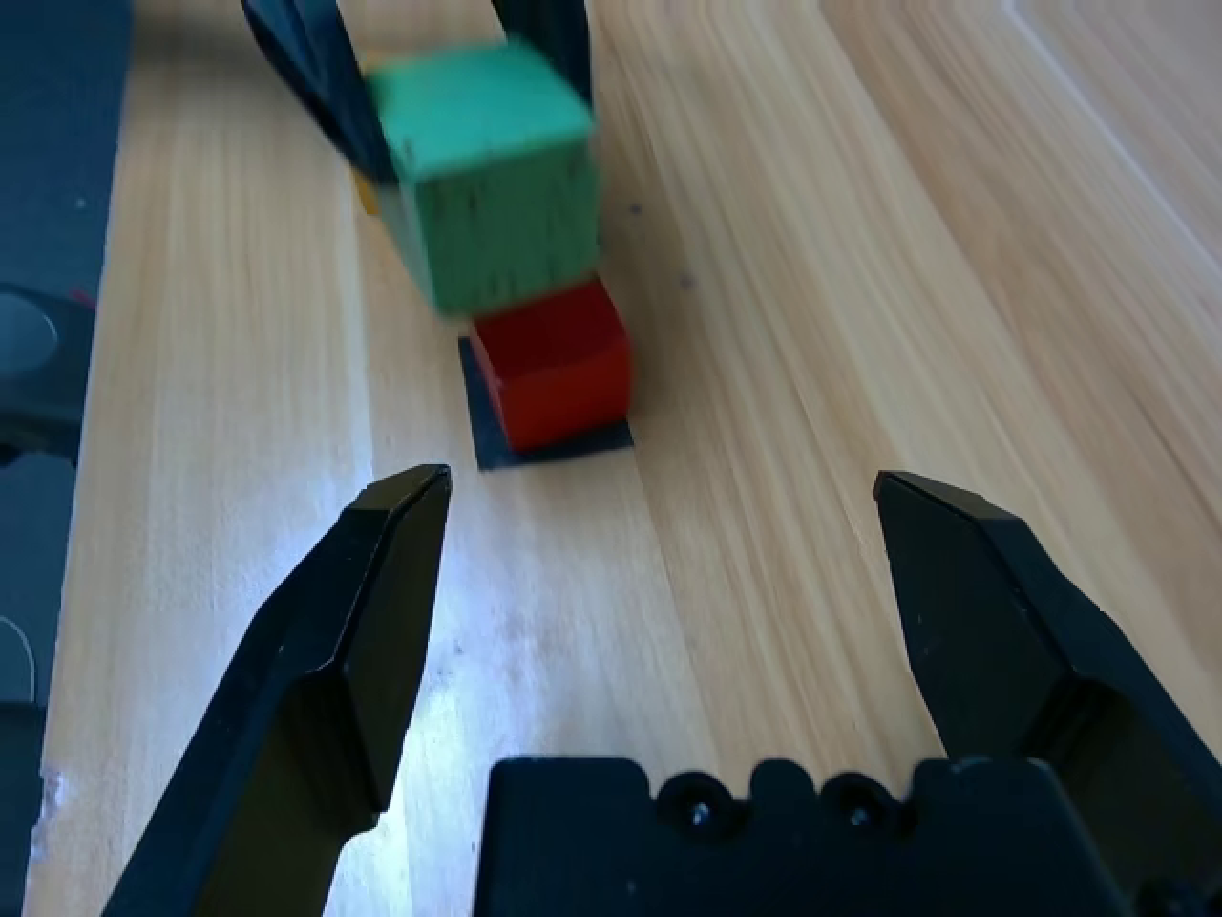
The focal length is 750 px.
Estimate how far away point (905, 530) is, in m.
0.12
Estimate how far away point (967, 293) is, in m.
0.27
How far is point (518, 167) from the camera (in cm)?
15.8
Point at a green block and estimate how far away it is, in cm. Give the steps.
Location: (489, 214)
Opposite edges: (381, 188), (594, 171)
Size in the image = √((594 − 381)² + (188 − 171)²) = 214 px
Physical size ≈ 4.7 cm
Depth = focal length × physical size / size in the image = 750 × 4.7 / 214 = 16.5 cm
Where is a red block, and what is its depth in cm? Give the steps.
Location: (554, 358)
Opposite edges: (489, 390), (626, 342)
Size in the image = √((626 − 489)² + (390 − 342)²) = 145 px
Physical size ≈ 4.2 cm
Depth = focal length × physical size / size in the image = 750 × 4.2 / 145 = 21.7 cm
